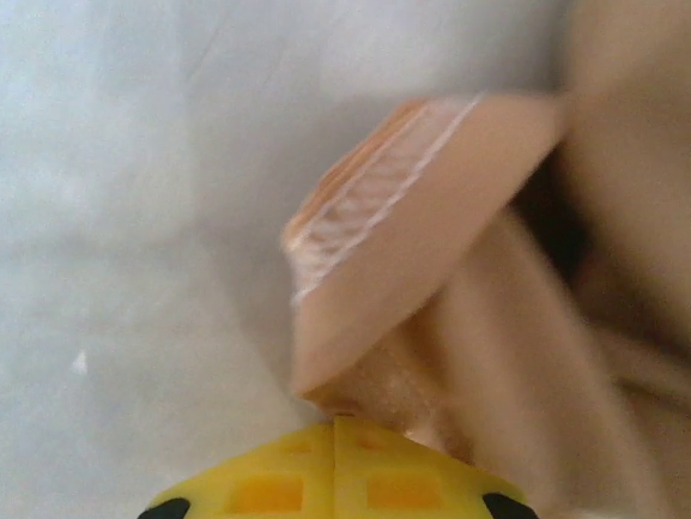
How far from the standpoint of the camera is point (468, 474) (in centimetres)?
6.8

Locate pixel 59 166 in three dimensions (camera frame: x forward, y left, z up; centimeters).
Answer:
(6.5, 4.1, 1.3)

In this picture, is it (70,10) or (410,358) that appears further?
(410,358)

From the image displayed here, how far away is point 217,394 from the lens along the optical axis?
0.277ft

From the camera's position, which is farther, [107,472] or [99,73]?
[107,472]

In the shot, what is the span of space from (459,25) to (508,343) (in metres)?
0.05

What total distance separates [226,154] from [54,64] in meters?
0.03

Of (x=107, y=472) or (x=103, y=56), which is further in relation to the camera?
(x=107, y=472)

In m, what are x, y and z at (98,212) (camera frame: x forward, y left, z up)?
(0.069, 0.037, 0.007)

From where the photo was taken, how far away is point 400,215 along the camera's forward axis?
6.8 centimetres

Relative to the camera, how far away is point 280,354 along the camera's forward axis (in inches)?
3.33

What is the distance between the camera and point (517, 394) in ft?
0.24

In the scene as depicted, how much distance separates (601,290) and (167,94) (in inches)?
3.19

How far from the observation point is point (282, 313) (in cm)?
8.2

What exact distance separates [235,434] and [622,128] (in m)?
0.09

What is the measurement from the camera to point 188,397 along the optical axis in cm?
8.3

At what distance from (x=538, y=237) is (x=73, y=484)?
9.8 centimetres

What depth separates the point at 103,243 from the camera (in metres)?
0.07

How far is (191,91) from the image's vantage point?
6.6cm

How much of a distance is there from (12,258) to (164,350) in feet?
0.09

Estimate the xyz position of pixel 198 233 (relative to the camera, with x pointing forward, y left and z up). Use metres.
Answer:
(0.073, 0.023, 0.004)
